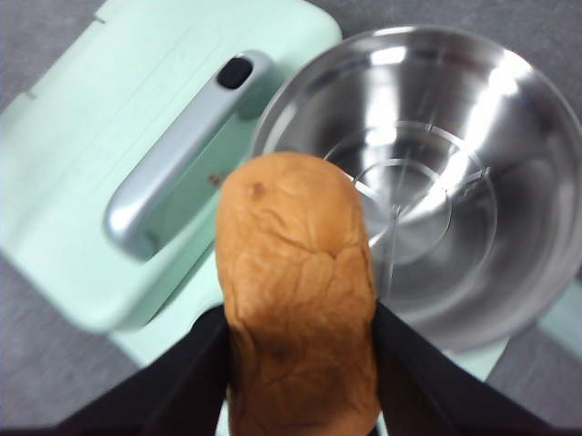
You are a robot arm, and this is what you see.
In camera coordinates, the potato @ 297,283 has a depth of 10.5 cm.
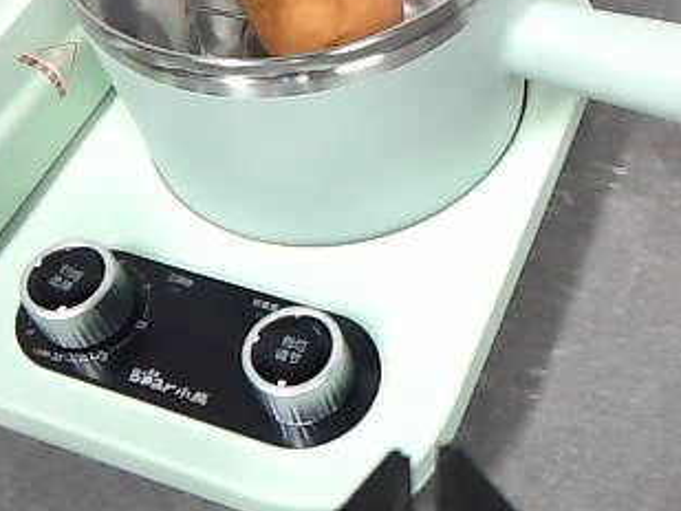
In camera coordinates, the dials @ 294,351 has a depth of 31.6 cm.
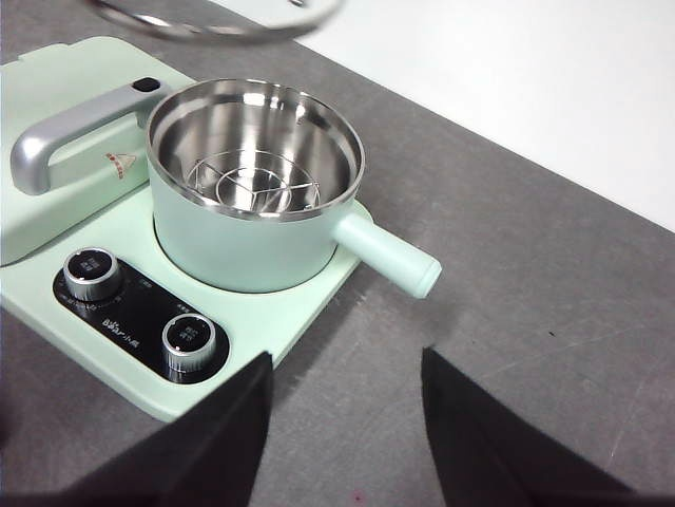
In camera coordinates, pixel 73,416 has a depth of 32.9 cm.
